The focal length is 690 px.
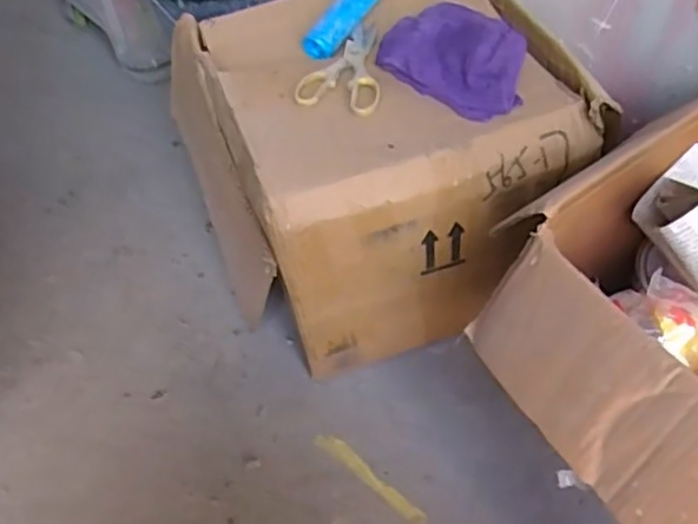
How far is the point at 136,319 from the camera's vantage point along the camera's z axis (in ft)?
3.32

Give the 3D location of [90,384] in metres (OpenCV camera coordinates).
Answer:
(-0.356, 0.168, 0.945)

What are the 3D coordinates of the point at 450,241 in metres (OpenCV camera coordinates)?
(0.115, -0.023, 0.778)

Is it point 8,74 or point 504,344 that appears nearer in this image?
point 504,344

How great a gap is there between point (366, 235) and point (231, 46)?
1.144 feet

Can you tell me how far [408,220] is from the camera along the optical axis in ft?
2.40

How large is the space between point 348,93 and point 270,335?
14.13 inches

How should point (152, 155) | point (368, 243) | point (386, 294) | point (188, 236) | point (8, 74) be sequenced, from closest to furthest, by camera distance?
1. point (368, 243)
2. point (386, 294)
3. point (188, 236)
4. point (152, 155)
5. point (8, 74)

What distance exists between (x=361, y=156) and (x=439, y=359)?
326 millimetres

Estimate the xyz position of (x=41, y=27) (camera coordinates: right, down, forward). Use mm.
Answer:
(-709, -540, 1588)

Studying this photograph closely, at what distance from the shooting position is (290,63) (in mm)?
879

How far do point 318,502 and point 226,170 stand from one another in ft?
1.32

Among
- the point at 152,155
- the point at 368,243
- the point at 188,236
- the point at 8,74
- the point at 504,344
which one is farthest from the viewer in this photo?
the point at 8,74

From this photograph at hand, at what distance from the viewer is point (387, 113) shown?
774 mm

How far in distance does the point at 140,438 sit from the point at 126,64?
0.85 metres

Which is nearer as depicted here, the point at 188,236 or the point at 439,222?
the point at 439,222

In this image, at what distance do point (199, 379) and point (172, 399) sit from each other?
0.141 feet

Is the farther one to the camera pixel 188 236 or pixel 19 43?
pixel 19 43

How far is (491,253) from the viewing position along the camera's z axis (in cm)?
82.7

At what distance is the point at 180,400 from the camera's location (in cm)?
90.5

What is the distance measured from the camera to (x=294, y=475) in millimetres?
824

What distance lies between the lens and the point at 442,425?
85.7cm

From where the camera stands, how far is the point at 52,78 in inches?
58.06
